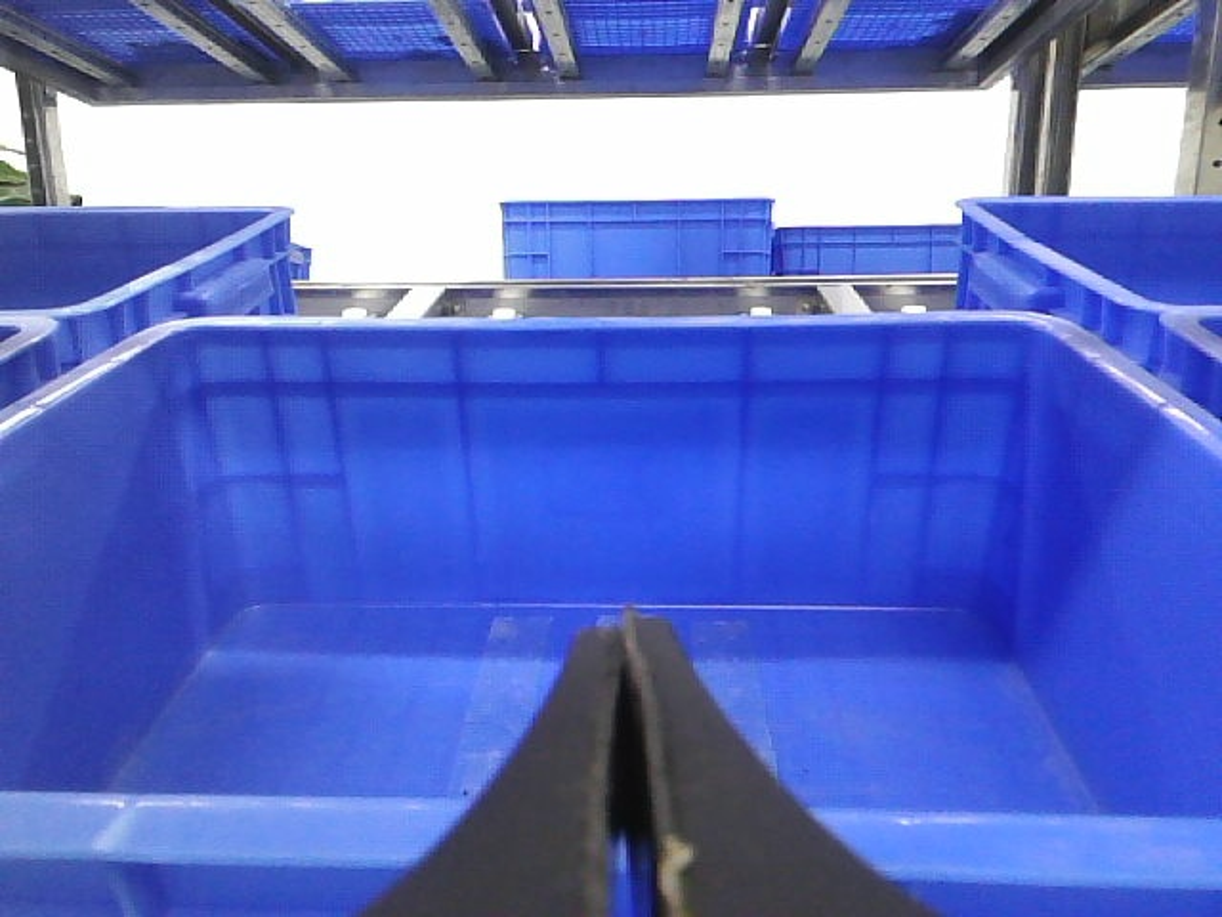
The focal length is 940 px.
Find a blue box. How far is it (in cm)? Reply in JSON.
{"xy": [554, 237], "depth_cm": 149.5}
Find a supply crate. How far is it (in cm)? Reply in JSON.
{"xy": [107, 272], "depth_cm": 79.0}
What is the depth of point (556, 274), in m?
1.507
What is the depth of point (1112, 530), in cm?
37.2
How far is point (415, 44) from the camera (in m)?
1.923
